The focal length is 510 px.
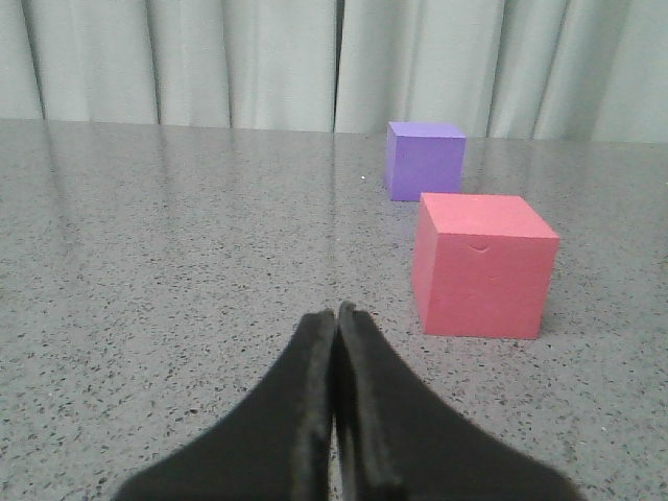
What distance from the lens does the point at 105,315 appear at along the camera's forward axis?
27.6 cm

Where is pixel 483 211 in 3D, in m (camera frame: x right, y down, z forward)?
(0.081, -0.009, 0.278)

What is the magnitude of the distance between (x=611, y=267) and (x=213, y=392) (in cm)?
27.9

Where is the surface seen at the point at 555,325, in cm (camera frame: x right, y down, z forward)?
(12.2, 5.4, 28.5)

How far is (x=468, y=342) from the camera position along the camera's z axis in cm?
26.6

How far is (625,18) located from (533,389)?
2.044ft

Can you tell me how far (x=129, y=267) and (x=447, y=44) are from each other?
0.510 metres

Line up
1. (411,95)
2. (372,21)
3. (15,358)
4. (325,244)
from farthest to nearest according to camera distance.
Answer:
(411,95) → (372,21) → (325,244) → (15,358)

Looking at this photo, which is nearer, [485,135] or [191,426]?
[191,426]

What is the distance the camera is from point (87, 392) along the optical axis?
22.2 centimetres

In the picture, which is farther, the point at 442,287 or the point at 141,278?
the point at 141,278

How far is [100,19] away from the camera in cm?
63.8

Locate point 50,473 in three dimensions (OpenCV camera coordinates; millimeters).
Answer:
(-102, 88, 184)

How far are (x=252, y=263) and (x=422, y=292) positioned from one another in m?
0.117

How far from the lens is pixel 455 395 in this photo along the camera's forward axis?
0.230 meters

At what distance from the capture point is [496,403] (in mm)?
226

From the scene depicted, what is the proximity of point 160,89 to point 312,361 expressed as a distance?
66.9 centimetres

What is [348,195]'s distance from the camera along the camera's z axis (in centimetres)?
47.0

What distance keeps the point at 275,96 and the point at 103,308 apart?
18.34 inches

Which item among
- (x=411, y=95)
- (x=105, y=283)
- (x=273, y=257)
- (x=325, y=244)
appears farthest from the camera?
(x=411, y=95)

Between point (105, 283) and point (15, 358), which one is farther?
point (105, 283)

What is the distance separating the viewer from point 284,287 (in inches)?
12.27

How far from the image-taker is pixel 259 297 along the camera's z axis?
0.981 ft
